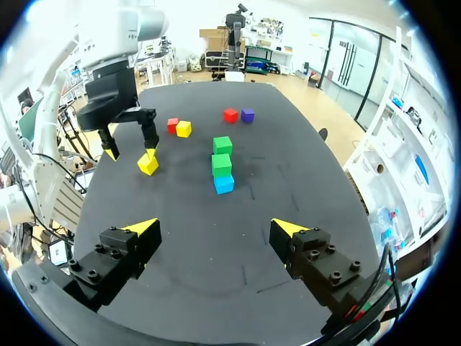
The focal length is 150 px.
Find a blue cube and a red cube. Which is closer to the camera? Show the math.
Blue cube: at (223, 184), depth ≈ 26.3 cm
Red cube: at (231, 114), depth ≈ 41.0 cm
Comparison: 26.3 < 41.0
Closer: blue cube
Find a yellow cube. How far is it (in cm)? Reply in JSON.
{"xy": [148, 163], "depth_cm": 28.3}
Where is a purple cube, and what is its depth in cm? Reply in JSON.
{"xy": [247, 113], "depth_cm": 41.9}
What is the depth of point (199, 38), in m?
2.772
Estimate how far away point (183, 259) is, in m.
0.202
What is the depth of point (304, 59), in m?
3.290
